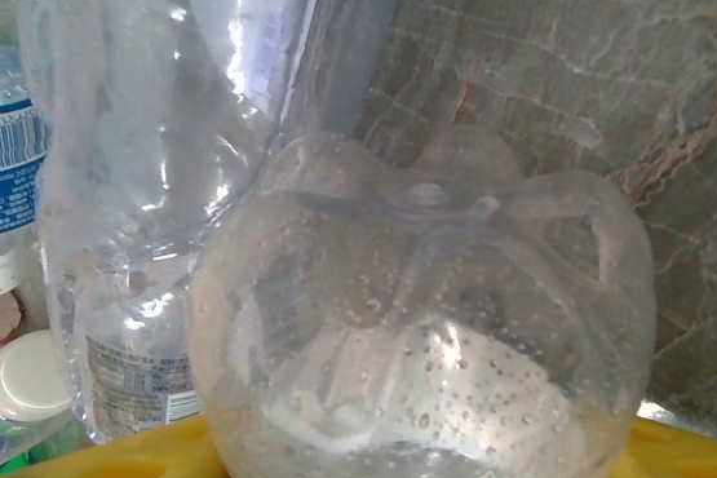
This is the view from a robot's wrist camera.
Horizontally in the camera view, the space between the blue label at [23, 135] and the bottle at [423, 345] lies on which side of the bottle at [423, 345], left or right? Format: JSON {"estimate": "left"}
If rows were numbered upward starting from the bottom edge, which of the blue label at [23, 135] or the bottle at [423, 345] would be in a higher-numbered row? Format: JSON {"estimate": "the blue label"}
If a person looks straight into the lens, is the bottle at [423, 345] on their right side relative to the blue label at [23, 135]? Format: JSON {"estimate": "no"}
